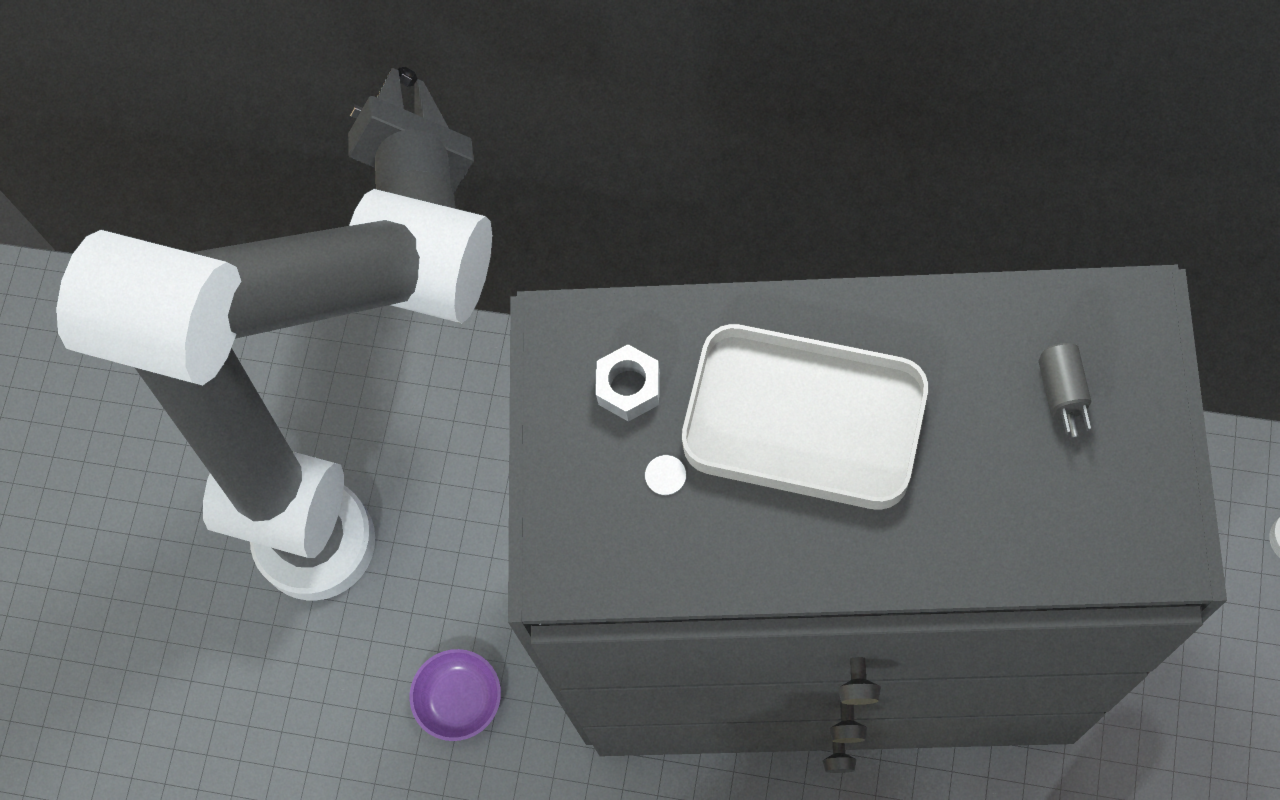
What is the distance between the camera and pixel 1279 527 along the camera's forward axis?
1.588 m

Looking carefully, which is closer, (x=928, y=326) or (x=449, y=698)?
(x=928, y=326)

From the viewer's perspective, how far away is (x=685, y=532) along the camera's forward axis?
1.116 m

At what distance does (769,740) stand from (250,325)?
0.570 metres

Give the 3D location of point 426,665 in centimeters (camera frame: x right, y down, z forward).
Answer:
(-18.9, 23.5, 159.9)

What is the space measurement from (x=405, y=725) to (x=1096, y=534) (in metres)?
0.729

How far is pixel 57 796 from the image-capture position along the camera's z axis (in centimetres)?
160.0

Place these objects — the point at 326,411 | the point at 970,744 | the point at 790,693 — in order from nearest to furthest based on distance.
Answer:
the point at 790,693, the point at 970,744, the point at 326,411

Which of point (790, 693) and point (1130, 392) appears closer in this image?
point (1130, 392)

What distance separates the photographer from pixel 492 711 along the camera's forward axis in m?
1.583

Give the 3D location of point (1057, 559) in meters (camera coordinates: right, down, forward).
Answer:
(0.253, 0.097, 1.095)

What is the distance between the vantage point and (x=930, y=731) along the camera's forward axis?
1.467 metres

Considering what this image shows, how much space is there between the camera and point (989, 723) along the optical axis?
56.42 inches

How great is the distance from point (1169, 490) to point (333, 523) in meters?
0.734

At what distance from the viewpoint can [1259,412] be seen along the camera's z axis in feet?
7.484

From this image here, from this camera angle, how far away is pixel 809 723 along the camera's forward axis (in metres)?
1.419

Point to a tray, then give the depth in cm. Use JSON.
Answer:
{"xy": [805, 416], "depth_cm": 113.2}

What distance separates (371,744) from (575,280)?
82.0cm

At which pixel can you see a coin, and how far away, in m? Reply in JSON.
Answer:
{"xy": [665, 475], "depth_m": 1.127}
